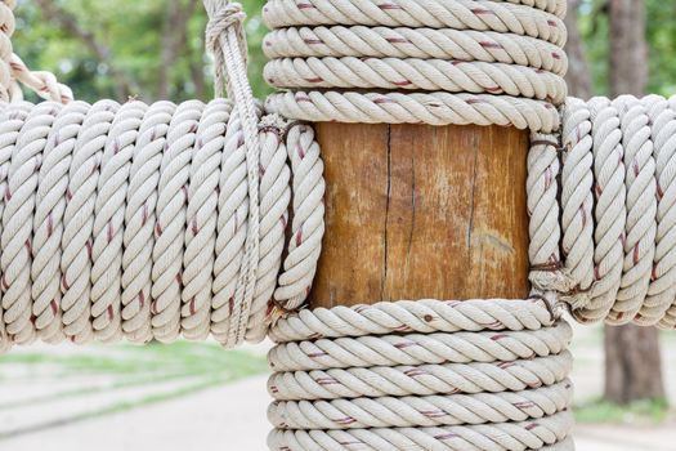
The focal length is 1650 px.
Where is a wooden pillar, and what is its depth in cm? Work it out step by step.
Location: (424, 214)
Opposite edges: (326, 219), (524, 204)
Apparent size = sqrt((524 - 326)**2 + (219 - 204)**2) = 199 px
Actual size ~ 16.0 cm
Distance from the camera = focal length * actual size / apparent size = 1650 * 16.0 / 199 = 132.7 cm
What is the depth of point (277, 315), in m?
1.355
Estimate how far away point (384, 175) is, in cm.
132.5
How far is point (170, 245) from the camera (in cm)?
130.2
